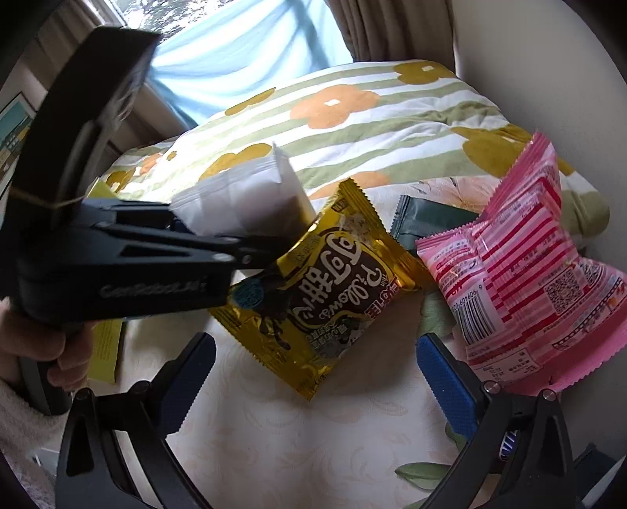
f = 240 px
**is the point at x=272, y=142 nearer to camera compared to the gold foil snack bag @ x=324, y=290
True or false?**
False

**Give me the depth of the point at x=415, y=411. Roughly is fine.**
The distance from the camera to the point at x=415, y=411 is 108 millimetres.

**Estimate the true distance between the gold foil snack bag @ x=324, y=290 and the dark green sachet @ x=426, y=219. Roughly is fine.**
The Euclidean distance from the gold foil snack bag @ x=324, y=290 to the dark green sachet @ x=426, y=219 measures 98 millimetres.

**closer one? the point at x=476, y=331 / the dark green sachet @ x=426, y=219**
In this photo, of the point at x=476, y=331 and the dark green sachet @ x=426, y=219, the one closer to the camera is the point at x=476, y=331.

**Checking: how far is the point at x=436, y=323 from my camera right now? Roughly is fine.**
Looking through the camera, the point at x=436, y=323 is about 128 millimetres away.

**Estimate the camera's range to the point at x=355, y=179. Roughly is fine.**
In this image, the depth of the point at x=355, y=179 is roughly 389 millimetres.

